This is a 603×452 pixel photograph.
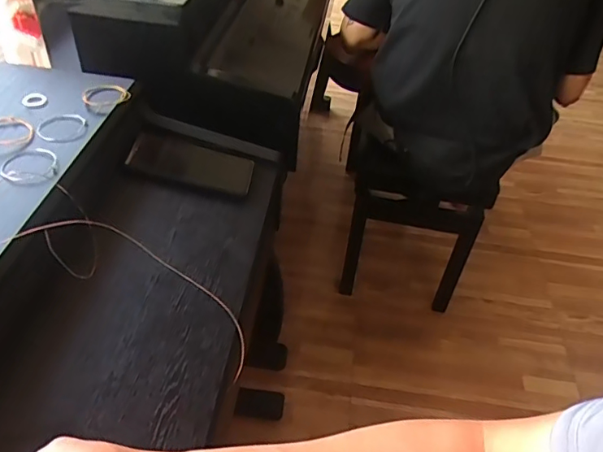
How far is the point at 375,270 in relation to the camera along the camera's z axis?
1.72 metres

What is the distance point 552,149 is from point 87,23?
2.43 m

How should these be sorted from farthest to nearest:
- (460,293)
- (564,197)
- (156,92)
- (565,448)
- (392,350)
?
(564,197) > (460,293) > (392,350) > (156,92) > (565,448)

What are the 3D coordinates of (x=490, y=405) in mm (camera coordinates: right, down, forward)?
(528, 501, 1390)

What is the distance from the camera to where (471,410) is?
138.2cm

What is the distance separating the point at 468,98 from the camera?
1.07 m

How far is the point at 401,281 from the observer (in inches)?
66.52

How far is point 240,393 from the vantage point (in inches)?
51.11

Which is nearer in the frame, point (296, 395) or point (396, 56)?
point (396, 56)

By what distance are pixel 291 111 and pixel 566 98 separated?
761 millimetres

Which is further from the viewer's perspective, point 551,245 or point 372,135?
point 551,245

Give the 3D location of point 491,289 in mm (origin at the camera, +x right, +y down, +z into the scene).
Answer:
(650, 219, 1705)

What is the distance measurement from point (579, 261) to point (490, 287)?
46.3 cm

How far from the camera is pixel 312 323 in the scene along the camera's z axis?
4.921 feet

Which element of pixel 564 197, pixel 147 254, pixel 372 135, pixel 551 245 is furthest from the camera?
pixel 564 197

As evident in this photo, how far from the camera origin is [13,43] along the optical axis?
3.037 ft

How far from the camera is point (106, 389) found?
43.5 centimetres

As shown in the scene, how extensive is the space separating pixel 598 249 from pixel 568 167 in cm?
66.1

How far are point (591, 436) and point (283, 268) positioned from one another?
1.30 m

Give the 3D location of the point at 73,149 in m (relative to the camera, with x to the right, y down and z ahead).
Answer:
(-0.262, -0.088, 0.571)

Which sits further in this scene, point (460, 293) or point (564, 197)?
point (564, 197)

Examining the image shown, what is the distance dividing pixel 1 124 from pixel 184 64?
1.044ft

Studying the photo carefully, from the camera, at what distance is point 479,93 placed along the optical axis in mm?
1072
